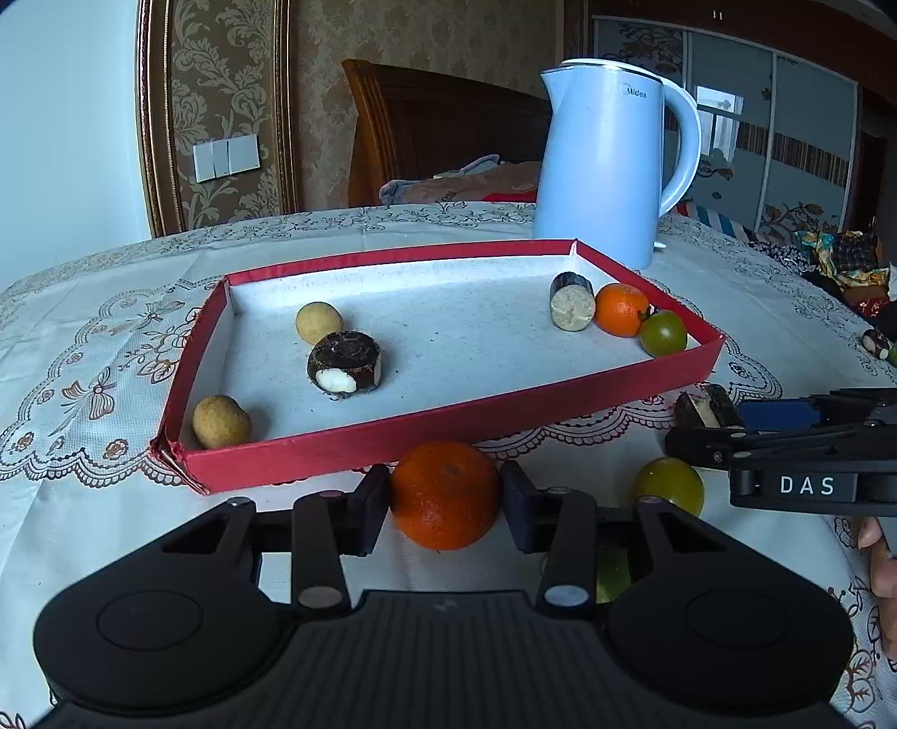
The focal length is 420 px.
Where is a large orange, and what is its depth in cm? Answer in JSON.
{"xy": [447, 494], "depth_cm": 13.4}
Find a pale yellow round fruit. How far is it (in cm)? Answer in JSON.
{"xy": [222, 424], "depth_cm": 17.1}
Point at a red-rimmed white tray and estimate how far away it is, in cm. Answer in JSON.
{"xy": [477, 363], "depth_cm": 25.7}
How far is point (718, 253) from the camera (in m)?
0.534
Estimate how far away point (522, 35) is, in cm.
168.4
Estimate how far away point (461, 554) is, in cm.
15.1
